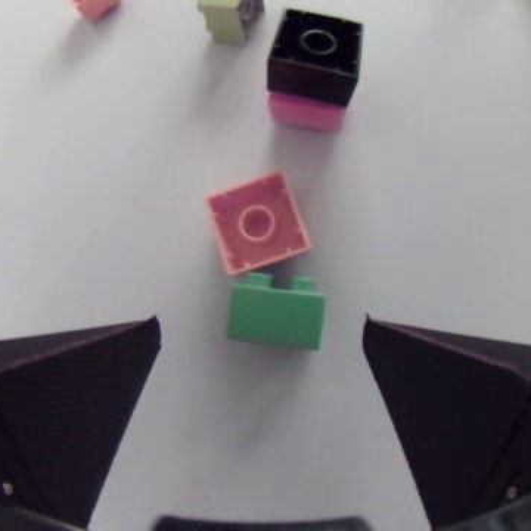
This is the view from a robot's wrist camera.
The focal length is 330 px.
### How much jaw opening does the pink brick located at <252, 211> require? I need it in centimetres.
3.2 cm

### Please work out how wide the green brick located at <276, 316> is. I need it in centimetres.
1.8 cm

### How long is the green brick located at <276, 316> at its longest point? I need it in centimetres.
3.0 cm

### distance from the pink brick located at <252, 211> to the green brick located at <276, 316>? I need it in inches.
1.6 in

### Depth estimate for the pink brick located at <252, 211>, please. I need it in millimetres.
124 mm

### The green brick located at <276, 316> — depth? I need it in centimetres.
10.3 cm

